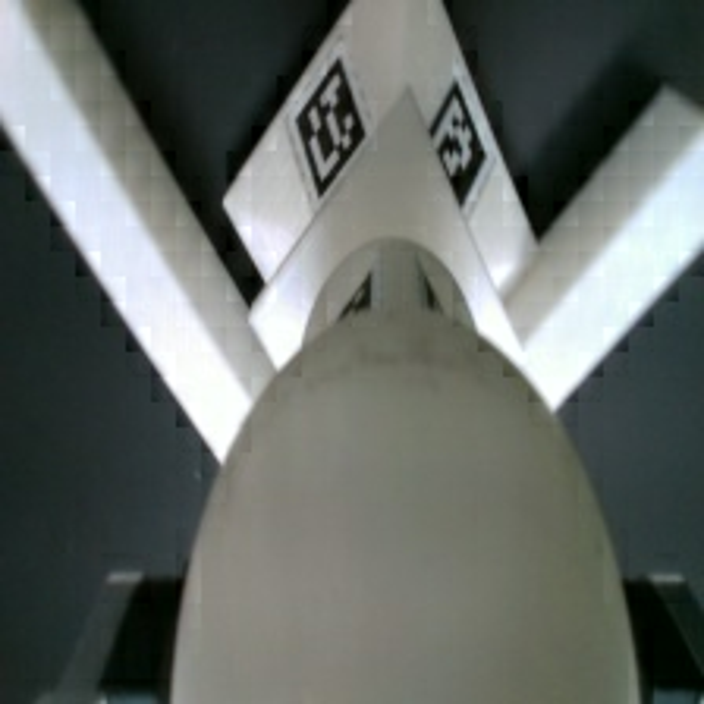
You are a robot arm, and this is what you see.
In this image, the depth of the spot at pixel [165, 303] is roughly 17cm.
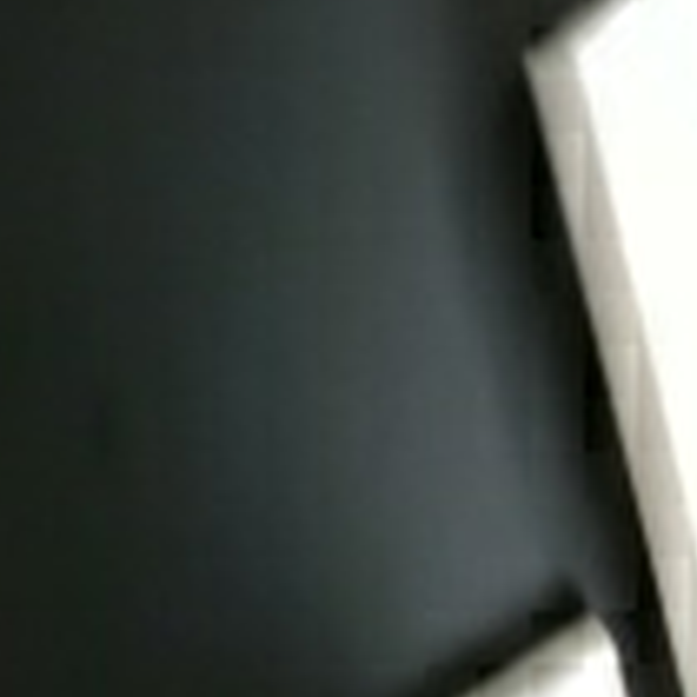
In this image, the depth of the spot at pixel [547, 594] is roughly 20cm.
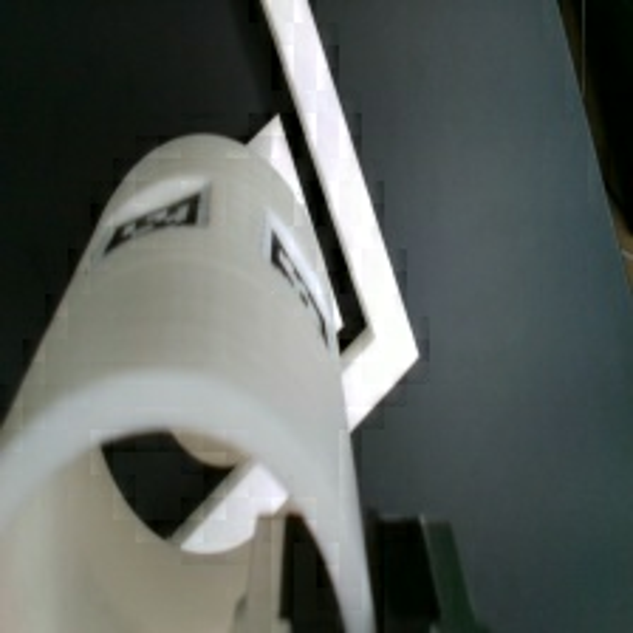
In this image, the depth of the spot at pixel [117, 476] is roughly 29cm.
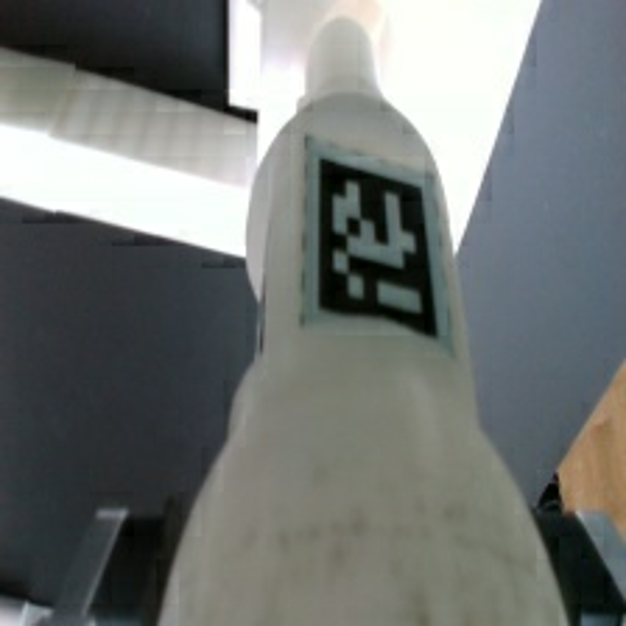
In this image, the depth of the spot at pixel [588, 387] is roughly 29cm.
